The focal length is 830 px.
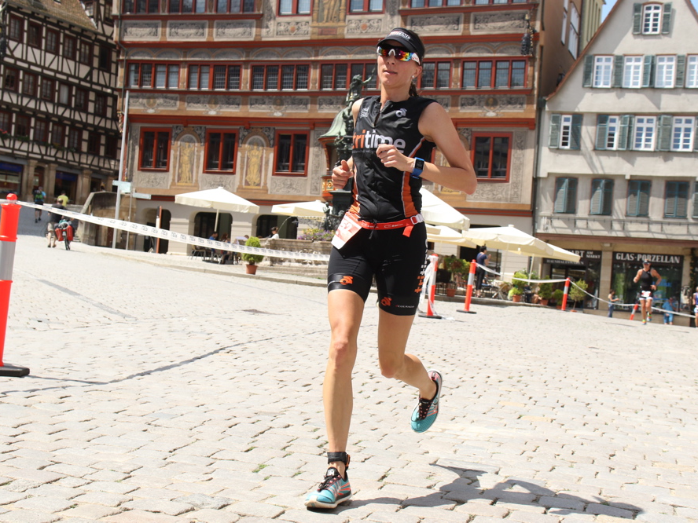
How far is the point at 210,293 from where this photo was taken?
50.8 feet

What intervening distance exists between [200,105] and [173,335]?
112 feet

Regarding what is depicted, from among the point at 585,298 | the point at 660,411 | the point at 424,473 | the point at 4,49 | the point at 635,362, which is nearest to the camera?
the point at 424,473

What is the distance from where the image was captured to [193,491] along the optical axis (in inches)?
138

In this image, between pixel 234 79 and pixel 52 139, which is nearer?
pixel 234 79

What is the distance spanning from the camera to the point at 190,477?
373 centimetres

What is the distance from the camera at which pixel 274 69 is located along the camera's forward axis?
132 ft

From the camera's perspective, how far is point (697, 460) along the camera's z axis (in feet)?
16.2

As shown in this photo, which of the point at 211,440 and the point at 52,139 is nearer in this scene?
the point at 211,440

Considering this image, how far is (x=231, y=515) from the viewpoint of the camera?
3230 millimetres

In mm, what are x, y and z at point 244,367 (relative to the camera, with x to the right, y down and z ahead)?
(-915, 922, 7217)

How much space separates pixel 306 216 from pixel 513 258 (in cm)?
1149

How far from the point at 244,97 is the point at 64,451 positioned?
38162mm

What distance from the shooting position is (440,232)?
2477 cm

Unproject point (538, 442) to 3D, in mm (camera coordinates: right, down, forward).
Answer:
(1172, 1123, 5109)

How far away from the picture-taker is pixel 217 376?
6621 millimetres

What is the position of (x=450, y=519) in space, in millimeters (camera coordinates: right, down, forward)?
(417, 1058, 3381)

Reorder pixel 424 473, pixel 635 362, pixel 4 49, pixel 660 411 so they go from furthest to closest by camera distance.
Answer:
pixel 4 49 → pixel 635 362 → pixel 660 411 → pixel 424 473

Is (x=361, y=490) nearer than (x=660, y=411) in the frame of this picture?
Yes

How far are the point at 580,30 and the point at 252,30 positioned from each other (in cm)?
1786

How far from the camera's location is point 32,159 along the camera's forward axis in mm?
50298

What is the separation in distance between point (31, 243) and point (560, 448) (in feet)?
84.5

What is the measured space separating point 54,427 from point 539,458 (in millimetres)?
2675
